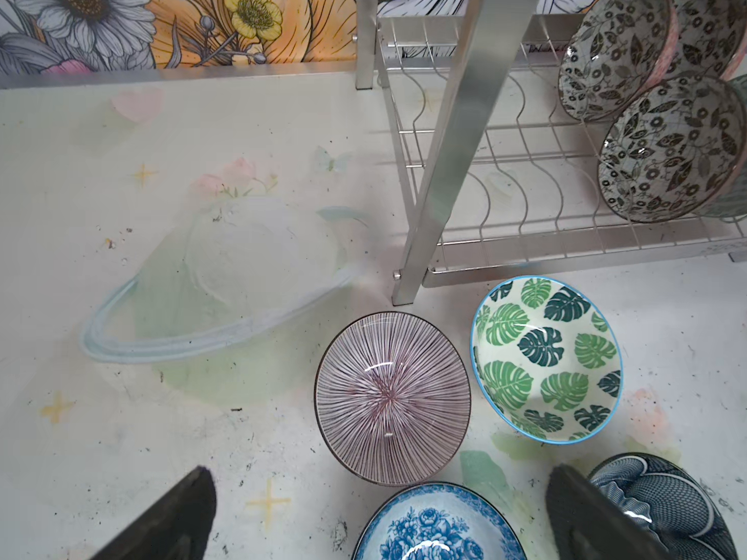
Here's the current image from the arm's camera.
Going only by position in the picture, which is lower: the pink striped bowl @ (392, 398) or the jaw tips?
the jaw tips
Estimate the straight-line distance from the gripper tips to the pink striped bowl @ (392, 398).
20 cm
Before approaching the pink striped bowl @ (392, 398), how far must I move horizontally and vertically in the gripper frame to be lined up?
right: 1 cm, then down: 12 cm
